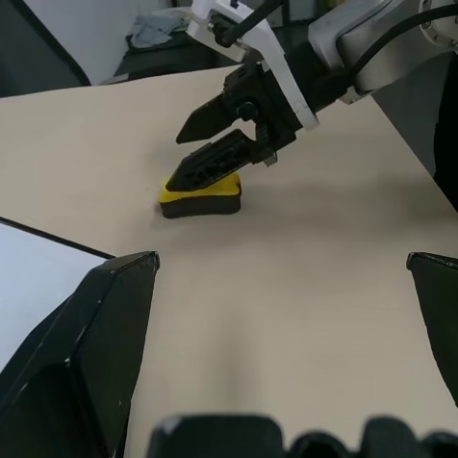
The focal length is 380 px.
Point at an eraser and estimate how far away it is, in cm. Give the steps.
Pixel: (201, 197)
Opposite edges: (160, 209), (240, 192)
Size in the image = √((240 − 160)² + (209 − 192)²) = 82 px
Actual size ≈ 7.2 cm
Depth = focal length × actual size / size in the image = 380 × 7.2 / 82 = 33.4 cm
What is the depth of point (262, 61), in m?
0.27
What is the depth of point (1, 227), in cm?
19.4
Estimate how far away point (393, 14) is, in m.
0.24
